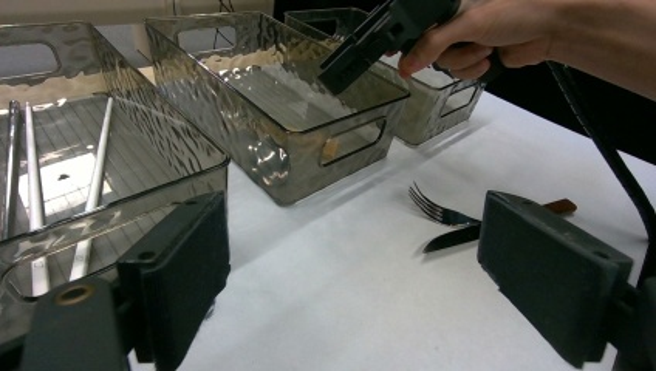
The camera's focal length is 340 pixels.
- how far away is the surface at (82, 265) from the camera in this shot
- Around 8.1 inches.
- how far away is the surface at (231, 125) from the camera in this shot
- Around 11.8 inches.
- how far away is the surface at (587, 206) from the camera in this shot
- Around 14.5 inches.
- how far away is the surface at (359, 125) from the camera in this shot
- Around 11.4 inches.
- how far away is the surface at (260, 78) from the camera in this shot
- Around 18.2 inches.
- how far away is the surface at (20, 243) from the camera in this shot
- Around 5.7 inches.
